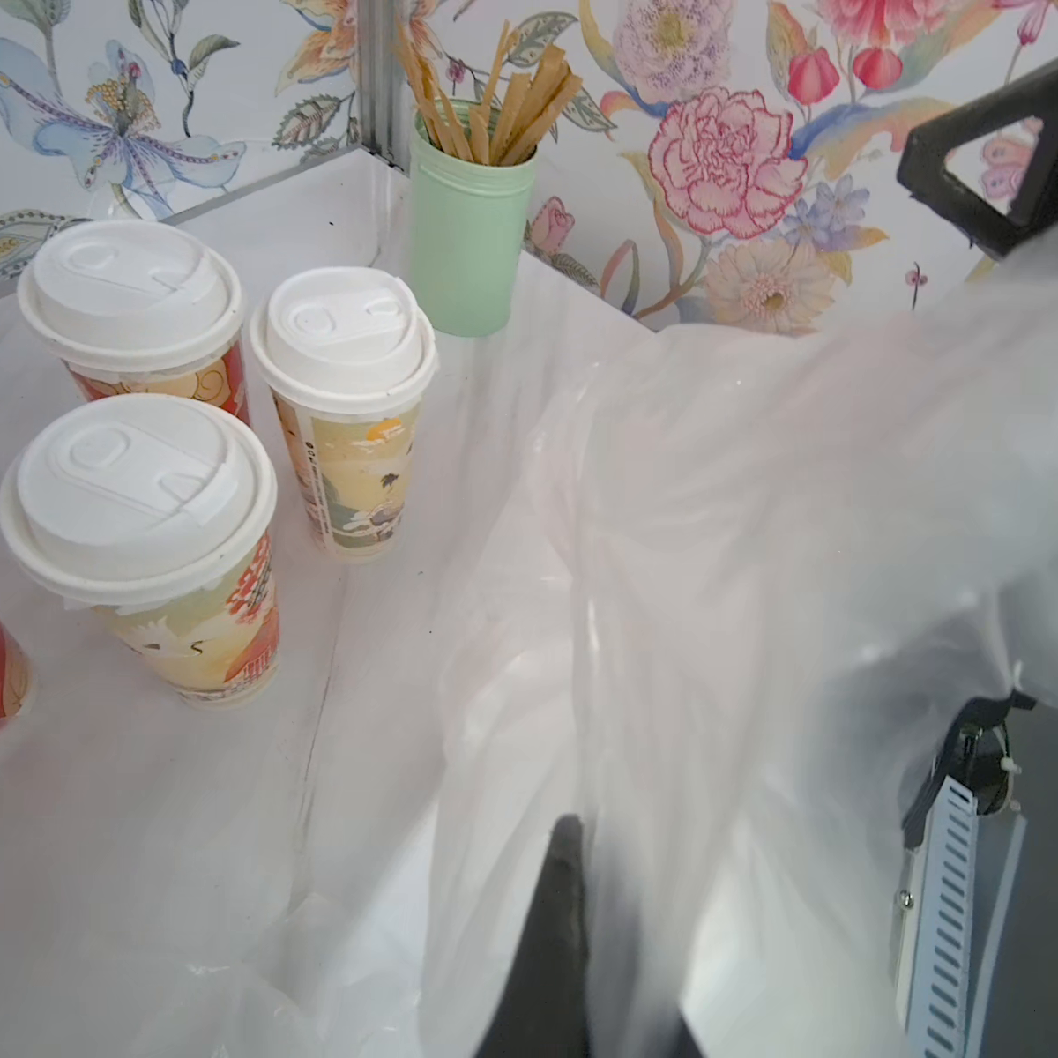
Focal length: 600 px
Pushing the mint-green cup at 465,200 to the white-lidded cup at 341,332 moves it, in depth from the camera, closer
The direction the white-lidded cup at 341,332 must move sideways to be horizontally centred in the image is right.
